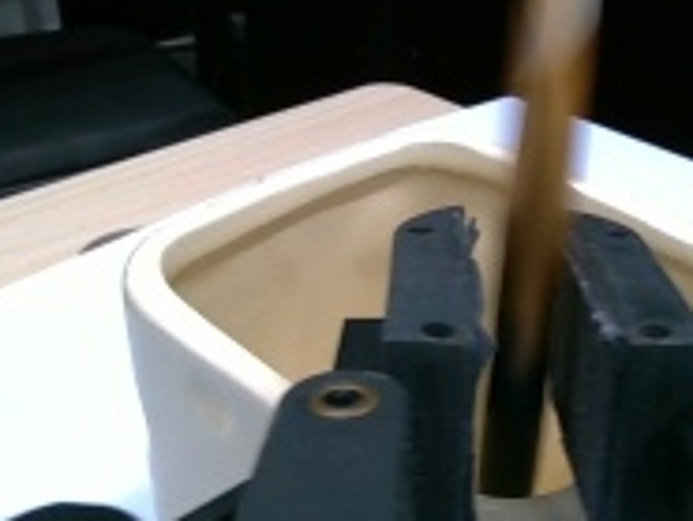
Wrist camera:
depth to the spot at (174, 275): 12.9 centimetres
the spot at (140, 459) observed depth: 23.9 centimetres
deeper of the spot at (264, 106) and the spot at (455, 215): the spot at (264, 106)
farther object (the spot at (99, 294) | the spot at (383, 253)): the spot at (99, 294)
